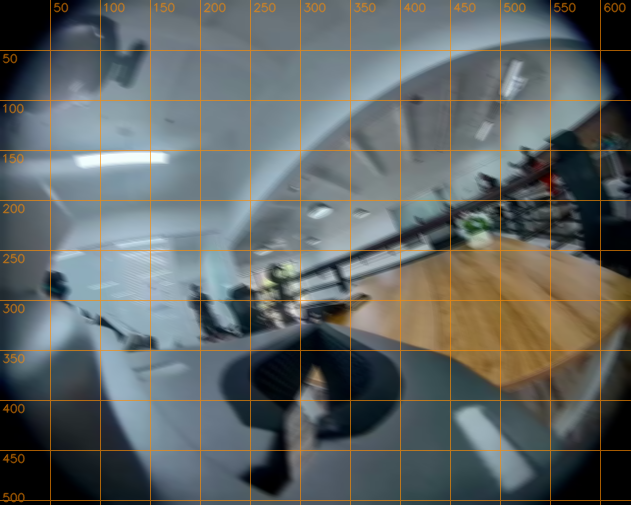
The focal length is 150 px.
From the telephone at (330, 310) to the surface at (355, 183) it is 5.79 m.
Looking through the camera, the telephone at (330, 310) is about 0.62 m away.
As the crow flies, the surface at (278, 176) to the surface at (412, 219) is 5.55 m.
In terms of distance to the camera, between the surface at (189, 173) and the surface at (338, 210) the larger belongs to the surface at (338, 210).
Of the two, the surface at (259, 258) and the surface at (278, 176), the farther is the surface at (259, 258).
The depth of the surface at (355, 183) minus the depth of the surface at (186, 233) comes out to 3.36 m.
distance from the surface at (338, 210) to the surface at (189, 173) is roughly 5.34 m
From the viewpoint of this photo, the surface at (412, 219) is 5.29 m away.
